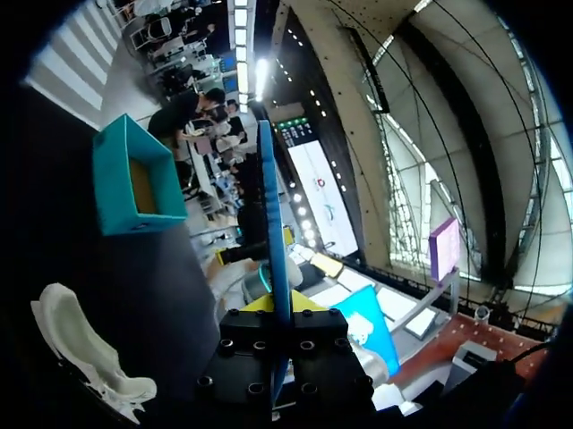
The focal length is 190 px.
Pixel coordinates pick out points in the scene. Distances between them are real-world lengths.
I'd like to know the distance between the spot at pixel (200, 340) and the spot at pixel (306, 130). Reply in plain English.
Straight-line distance, the spot at pixel (200, 340) to the spot at pixel (306, 130): 8005 millimeters.
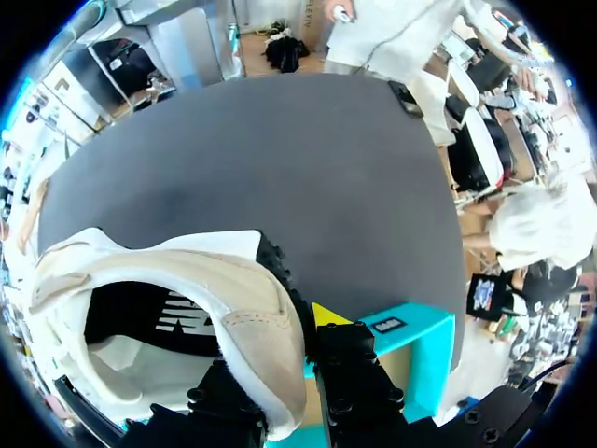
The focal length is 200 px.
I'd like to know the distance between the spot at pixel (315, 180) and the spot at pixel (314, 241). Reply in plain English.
Straight-line distance, the spot at pixel (315, 180) to the spot at pixel (314, 241): 123 millimeters.
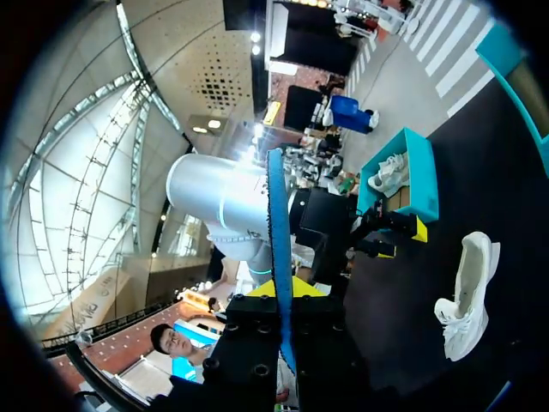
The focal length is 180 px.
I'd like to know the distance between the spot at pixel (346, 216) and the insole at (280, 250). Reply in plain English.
Straight-line distance, the spot at pixel (346, 216) to the insole at (280, 250): 162 millimeters.
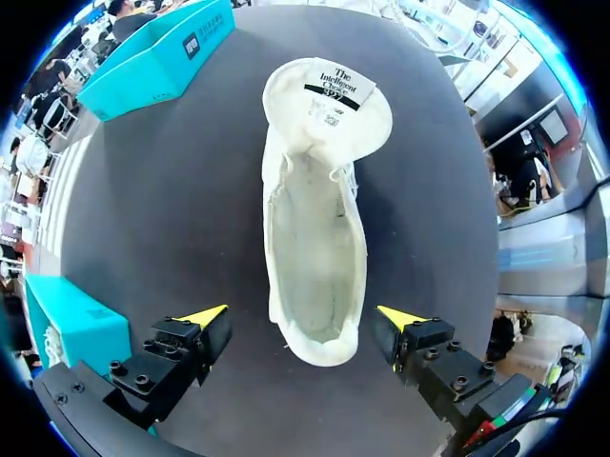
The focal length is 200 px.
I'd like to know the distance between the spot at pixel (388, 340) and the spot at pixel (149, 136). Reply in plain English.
Straight-line distance, the spot at pixel (388, 340) to the spot at pixel (149, 136): 433 millimeters.
